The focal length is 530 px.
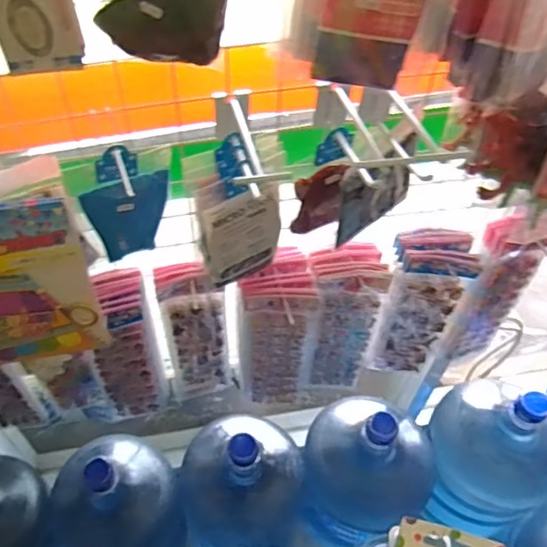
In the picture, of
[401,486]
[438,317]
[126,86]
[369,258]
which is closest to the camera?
[126,86]

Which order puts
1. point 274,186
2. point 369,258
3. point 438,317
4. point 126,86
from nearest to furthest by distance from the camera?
point 126,86, point 274,186, point 369,258, point 438,317

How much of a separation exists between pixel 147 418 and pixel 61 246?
106.3 centimetres

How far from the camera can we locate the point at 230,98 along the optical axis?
570 millimetres

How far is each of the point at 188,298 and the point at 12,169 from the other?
12.78 inches

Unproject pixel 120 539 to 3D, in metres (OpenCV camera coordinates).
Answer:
(-0.315, 0.537, 1.065)

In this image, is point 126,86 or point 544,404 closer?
point 126,86

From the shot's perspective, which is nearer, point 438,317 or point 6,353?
point 6,353

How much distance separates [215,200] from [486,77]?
0.28m

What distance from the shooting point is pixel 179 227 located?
0.71 m

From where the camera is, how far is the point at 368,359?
1004 millimetres

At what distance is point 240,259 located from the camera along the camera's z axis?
0.67m

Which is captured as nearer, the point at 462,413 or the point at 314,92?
the point at 314,92

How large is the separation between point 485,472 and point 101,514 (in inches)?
31.88

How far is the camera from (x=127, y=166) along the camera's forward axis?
0.58m

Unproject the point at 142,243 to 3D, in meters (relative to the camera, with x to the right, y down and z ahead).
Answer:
(-0.172, -0.040, 0.674)

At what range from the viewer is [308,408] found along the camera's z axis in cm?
158.9

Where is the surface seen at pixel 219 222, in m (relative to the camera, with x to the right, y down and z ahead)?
(-0.063, -0.058, 0.593)

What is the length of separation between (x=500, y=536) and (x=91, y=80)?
121.6 centimetres

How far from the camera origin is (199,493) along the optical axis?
3.726 ft

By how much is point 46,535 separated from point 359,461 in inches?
26.33

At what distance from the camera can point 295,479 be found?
1114 mm

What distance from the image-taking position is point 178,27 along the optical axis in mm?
472
